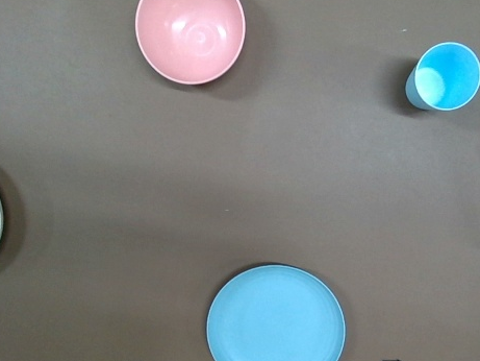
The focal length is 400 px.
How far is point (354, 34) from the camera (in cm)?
53.8
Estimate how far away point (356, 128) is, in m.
0.56
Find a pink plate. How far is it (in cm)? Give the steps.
Position in the image: (190, 15)
Opposite edges: (135, 26), (245, 26)
Apparent span = 245 - 135 = 110 px
Real span ≈ 13.6 cm
Depth = focal length * real span / apparent span = 400 * 13.6 / 110 = 49.5 cm
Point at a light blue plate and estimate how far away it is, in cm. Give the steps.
Position in the image: (275, 319)
Opposite edges: (207, 330), (345, 330)
Apparent span = 345 - 207 = 138 px
Real span ≈ 20.3 cm
Depth = focal length * real span / apparent span = 400 * 20.3 / 138 = 58.8 cm
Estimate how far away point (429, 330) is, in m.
0.60
